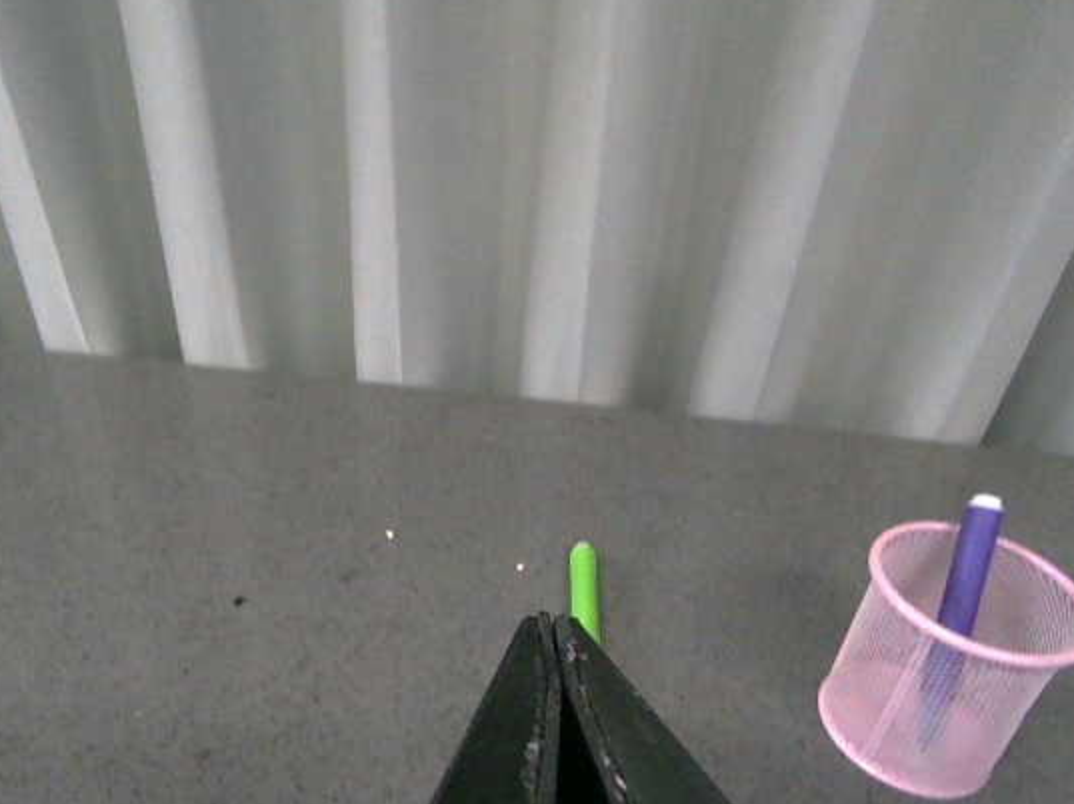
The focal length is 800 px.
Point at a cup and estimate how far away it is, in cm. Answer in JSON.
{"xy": [957, 663], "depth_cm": 32.6}
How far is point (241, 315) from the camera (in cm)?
67.1
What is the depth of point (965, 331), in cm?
60.2
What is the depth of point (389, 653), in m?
0.426
